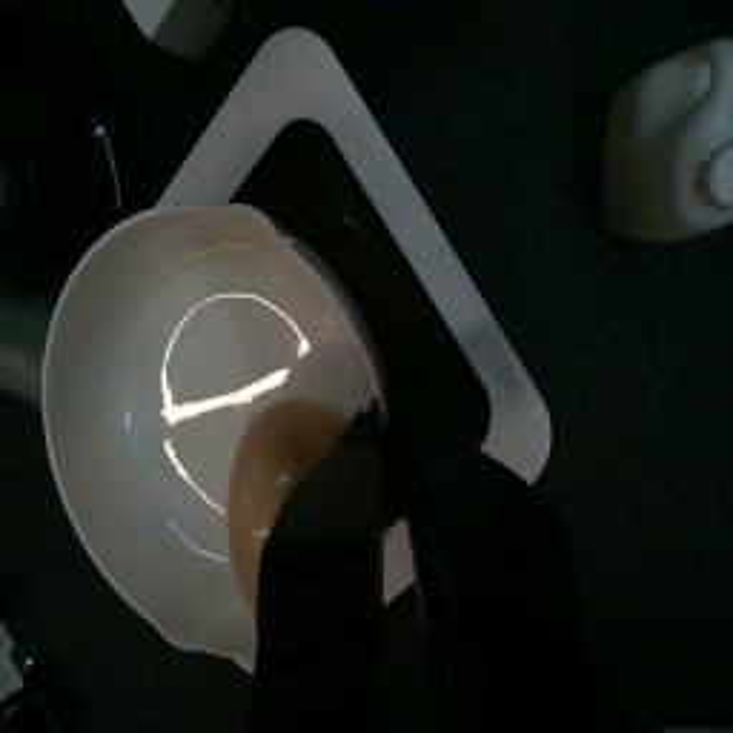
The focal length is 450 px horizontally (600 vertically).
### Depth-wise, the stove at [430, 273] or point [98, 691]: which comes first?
The stove at [430, 273]

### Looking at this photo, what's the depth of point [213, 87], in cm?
~20.2 centimeters

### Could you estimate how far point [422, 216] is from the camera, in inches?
~6.2 inches

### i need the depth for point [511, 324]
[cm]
~18.9 centimeters

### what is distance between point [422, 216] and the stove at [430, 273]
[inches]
~0.6 inches

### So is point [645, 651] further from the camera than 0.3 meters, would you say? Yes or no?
No

